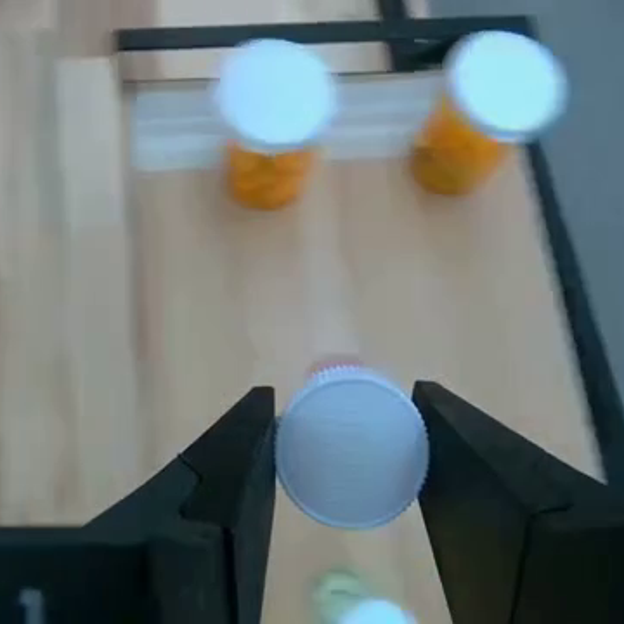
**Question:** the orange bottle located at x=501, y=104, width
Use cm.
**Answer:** Looks like 4.0 centimeters.

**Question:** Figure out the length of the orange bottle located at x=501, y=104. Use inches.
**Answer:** 3.0 inches, roughly.

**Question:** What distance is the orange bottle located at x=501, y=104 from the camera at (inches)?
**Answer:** Depth: 8.5 inches.

